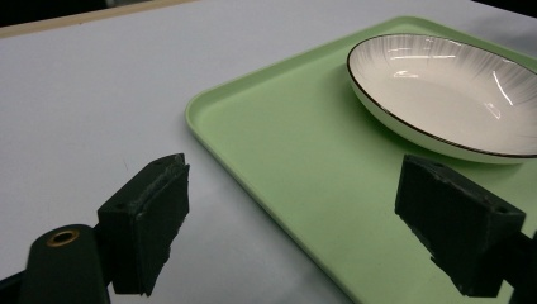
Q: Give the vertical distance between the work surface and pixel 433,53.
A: 22 millimeters
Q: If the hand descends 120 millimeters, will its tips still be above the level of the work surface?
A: no
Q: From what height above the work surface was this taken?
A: 161 millimeters
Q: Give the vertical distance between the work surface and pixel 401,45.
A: 27 millimeters
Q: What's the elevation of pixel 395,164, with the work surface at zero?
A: 0 millimeters
